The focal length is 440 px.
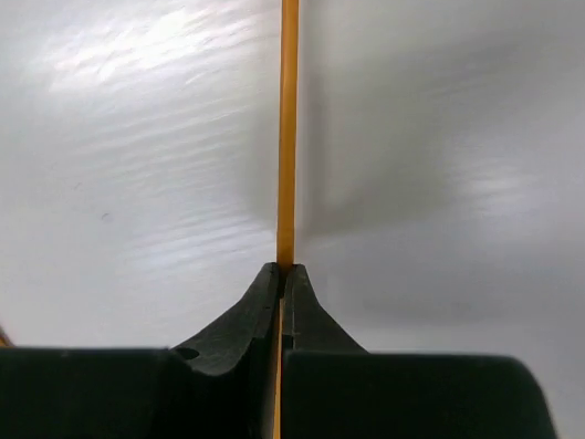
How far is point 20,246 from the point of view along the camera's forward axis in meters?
0.18

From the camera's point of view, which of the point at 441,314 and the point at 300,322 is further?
the point at 441,314

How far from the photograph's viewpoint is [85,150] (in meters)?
0.16

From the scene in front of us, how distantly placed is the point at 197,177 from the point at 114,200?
0.113ft

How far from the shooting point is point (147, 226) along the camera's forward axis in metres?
0.17

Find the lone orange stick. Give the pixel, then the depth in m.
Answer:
[289, 112], 0.141 m

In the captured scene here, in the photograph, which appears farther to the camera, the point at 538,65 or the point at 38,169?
the point at 38,169

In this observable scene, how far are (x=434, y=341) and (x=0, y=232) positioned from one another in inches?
7.33

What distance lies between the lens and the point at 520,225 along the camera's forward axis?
0.16 m

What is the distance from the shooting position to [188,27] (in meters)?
0.14

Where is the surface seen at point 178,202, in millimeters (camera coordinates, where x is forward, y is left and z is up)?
(165, 43, 6)

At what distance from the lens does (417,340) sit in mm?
188

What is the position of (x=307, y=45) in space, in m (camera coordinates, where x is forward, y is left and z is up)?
(0.138, -0.005, 0.055)

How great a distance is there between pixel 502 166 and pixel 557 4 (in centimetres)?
5.2

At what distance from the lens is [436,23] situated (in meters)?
0.13

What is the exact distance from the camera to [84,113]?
0.15m

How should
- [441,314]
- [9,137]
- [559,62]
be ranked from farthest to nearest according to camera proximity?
1. [441,314]
2. [9,137]
3. [559,62]

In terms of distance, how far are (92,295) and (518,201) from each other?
176mm
